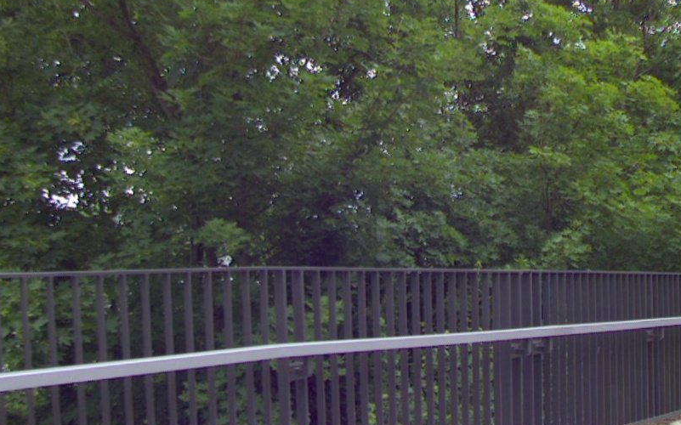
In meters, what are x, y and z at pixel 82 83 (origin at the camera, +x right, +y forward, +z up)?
(-2.82, 9.44, 1.34)

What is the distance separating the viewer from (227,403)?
23.4 feet

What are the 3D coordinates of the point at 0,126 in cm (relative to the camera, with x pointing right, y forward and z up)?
(-289, 730, 70)

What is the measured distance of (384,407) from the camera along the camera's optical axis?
8610 millimetres

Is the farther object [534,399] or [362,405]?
[362,405]

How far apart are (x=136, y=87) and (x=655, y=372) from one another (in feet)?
19.4

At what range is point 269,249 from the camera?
7.86 m

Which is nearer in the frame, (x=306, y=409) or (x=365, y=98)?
(x=365, y=98)

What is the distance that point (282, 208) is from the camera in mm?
8022

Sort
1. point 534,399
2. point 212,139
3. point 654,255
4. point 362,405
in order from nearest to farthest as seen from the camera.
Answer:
point 534,399 < point 212,139 < point 362,405 < point 654,255

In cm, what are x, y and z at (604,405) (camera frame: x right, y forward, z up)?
(216, 680, -153)

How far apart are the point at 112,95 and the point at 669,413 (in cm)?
676

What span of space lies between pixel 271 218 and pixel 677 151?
27.8 ft

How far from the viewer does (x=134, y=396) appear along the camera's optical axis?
875cm

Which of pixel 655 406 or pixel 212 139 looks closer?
pixel 212 139

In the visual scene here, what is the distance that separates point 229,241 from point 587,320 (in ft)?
9.15

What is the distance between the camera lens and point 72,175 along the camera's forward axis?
25.9 ft

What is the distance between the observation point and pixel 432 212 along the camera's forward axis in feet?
33.7

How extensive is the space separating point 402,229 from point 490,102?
7.57 m

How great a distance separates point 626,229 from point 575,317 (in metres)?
5.27

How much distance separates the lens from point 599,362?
677 centimetres

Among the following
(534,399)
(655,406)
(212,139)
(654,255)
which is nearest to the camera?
(534,399)

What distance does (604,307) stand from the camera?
269 inches
